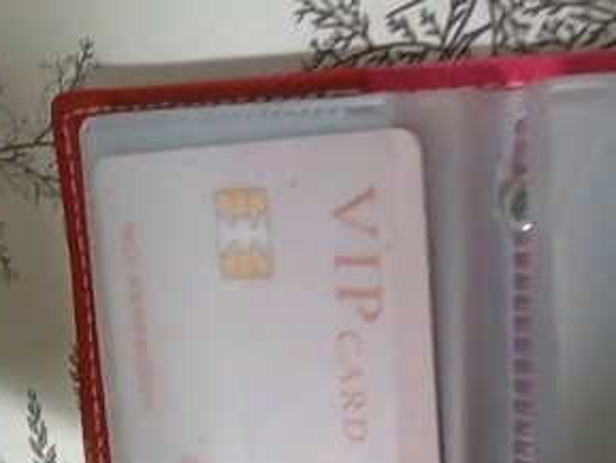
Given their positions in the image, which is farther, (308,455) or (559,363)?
(308,455)

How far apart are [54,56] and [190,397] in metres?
0.060

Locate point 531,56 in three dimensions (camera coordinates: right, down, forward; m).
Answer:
(0.025, -0.019, 0.093)

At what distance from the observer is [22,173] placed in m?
0.157

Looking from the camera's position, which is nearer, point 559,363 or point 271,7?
point 559,363

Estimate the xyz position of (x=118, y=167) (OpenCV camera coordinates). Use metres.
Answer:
(-0.028, -0.009, 0.137)

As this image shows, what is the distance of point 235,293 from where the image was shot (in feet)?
0.401

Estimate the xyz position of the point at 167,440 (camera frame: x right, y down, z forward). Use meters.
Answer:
(-0.022, 0.034, 0.136)

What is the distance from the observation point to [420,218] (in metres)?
0.101

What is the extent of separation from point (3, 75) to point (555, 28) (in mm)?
102

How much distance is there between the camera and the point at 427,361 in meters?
0.102

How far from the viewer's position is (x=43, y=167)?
6.01 inches

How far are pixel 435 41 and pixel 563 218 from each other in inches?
1.04

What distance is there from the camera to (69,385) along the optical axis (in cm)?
15.6

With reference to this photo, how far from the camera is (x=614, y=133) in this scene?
8.7cm

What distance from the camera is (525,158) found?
9.4cm

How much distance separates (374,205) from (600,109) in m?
0.031

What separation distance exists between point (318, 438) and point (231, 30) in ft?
0.188

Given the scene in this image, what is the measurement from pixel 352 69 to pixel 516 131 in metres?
0.024

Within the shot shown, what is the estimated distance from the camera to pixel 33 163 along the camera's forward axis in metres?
0.155
